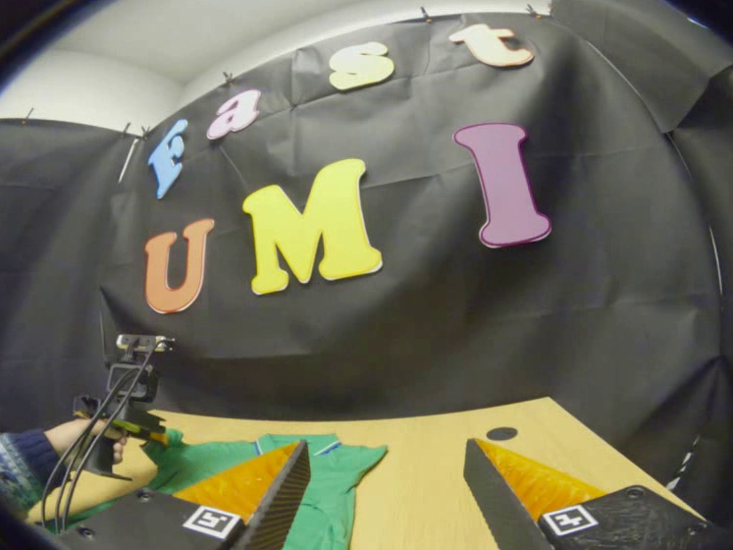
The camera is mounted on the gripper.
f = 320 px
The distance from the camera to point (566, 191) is 21 inches.
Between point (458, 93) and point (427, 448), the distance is 35 inches.
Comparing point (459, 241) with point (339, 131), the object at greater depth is point (339, 131).
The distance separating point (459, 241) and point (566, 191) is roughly 10 inches.
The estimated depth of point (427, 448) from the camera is 17 inches.
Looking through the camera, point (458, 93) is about 26 inches away.
